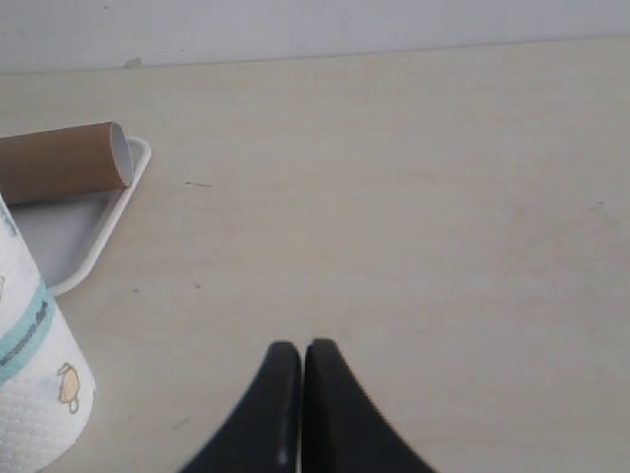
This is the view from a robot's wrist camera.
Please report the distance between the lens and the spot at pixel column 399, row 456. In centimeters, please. Around 7.9 cm.
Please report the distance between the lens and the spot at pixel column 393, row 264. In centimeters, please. Around 37.5 cm.
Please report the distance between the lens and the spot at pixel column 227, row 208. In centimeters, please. Around 43.7 cm.
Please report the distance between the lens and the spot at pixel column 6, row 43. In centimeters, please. Around 65.7 cm.
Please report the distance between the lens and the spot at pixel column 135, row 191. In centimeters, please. Around 46.4 cm.
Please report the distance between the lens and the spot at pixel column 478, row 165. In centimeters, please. Around 45.4 cm.
